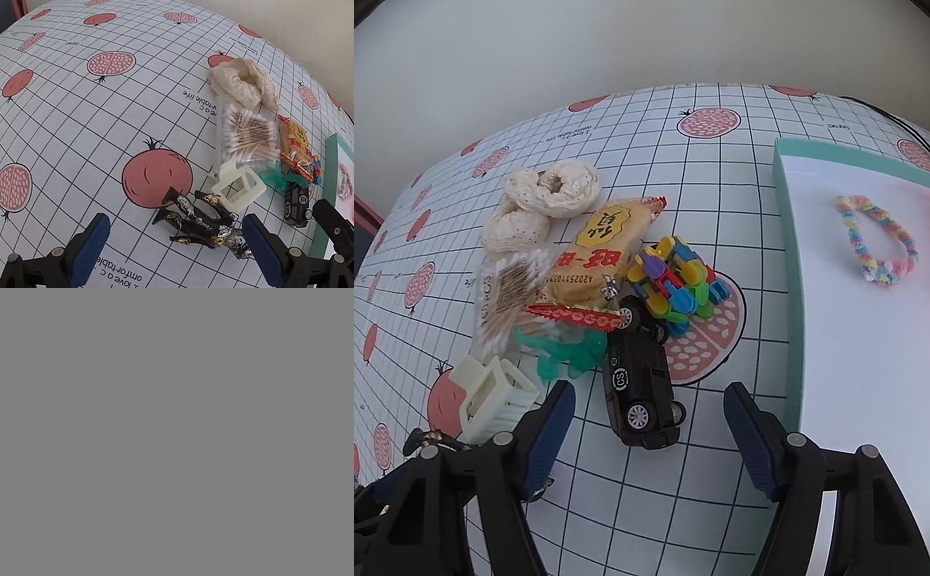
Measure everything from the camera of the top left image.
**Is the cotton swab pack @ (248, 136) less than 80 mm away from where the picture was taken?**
no

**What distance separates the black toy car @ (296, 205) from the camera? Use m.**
roughly 0.163 m

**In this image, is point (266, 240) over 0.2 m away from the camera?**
no

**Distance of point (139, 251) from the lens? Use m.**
roughly 0.140 m

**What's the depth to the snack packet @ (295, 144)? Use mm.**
roughly 173 mm

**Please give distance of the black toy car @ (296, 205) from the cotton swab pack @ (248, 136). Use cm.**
roughly 10.2 cm

